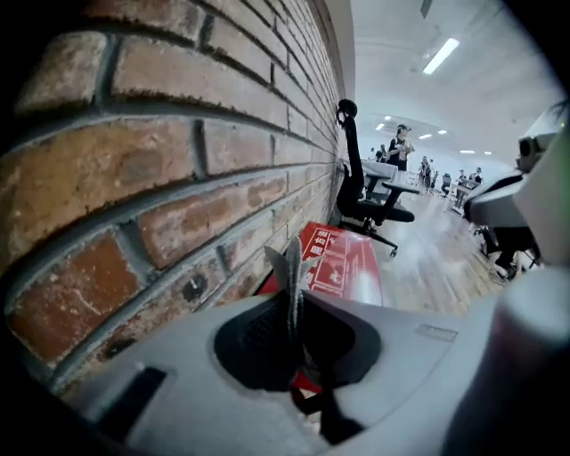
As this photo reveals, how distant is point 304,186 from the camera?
36.9cm

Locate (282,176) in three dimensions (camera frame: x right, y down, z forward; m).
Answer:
(-0.009, -0.087, 0.236)

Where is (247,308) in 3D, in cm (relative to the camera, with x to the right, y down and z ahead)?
(-2.5, 5.2, 7.3)

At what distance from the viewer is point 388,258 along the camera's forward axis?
1.000 m

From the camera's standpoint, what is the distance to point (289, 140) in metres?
0.228

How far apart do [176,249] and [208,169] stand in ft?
0.236

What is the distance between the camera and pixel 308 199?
436 millimetres

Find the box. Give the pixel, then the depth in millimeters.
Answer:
[348, 263], 251 millimeters

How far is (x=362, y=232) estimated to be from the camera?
1.100 m

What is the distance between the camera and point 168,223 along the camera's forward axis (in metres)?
0.079

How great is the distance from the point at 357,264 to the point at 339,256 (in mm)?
39

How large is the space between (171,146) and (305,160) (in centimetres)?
32.5

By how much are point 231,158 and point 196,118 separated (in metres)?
0.050

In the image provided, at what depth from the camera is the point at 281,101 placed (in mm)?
173

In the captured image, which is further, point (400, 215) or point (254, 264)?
point (400, 215)

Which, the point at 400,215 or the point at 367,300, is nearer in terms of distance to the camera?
the point at 367,300

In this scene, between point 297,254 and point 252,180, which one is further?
point 252,180

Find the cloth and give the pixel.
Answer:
(289,276)

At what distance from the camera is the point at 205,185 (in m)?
0.103
